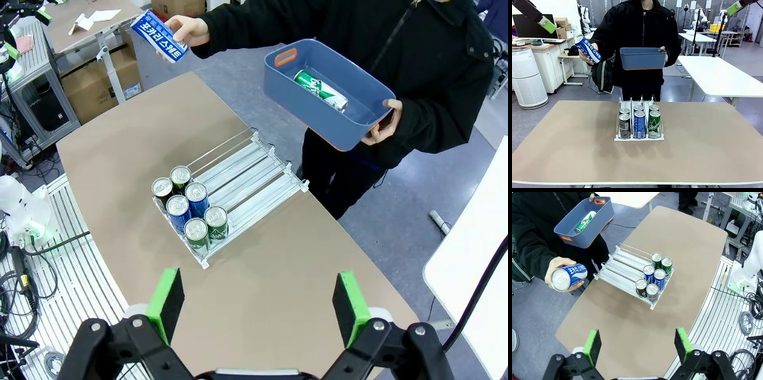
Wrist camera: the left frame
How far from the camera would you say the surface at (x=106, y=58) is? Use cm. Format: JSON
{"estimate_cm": 152.2}
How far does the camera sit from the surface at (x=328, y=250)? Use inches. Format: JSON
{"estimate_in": 29.8}
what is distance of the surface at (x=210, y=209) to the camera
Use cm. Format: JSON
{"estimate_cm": 63.6}
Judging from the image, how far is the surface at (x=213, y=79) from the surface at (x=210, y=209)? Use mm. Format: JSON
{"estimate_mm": 1923}
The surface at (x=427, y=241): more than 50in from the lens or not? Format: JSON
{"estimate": true}
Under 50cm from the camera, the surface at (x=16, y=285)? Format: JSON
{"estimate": false}
